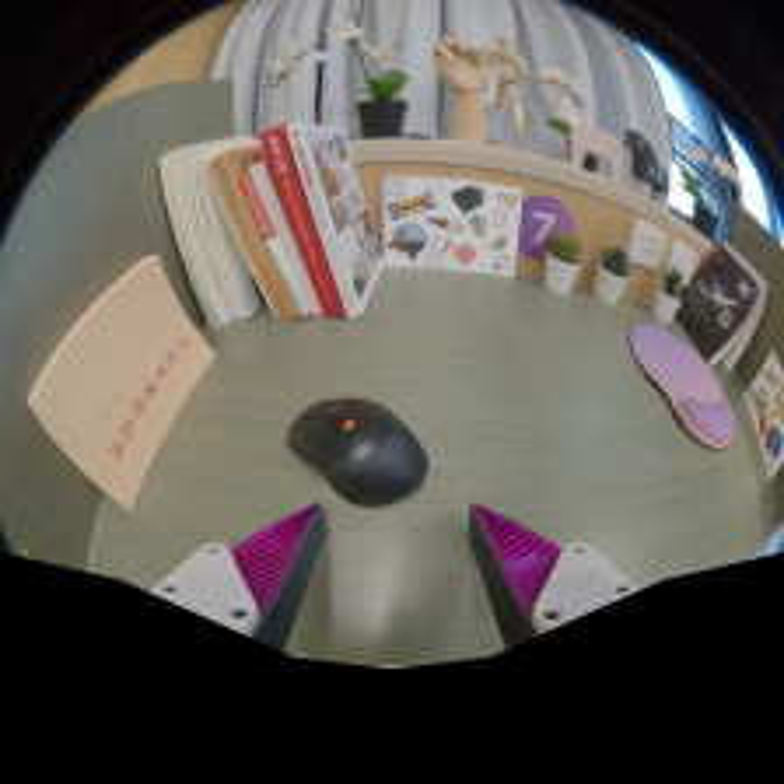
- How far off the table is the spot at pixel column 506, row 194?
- 13.5 centimeters.
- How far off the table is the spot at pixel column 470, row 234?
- 6.3 centimeters.
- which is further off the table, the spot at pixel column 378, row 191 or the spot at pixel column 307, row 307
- The spot at pixel column 378, row 191.
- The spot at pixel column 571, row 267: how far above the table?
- 5.2 centimeters.
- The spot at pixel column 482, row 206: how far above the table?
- 10.9 centimeters.
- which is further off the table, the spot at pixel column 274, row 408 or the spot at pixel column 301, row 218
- The spot at pixel column 301, row 218.
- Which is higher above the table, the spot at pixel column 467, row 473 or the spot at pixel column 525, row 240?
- The spot at pixel column 525, row 240.
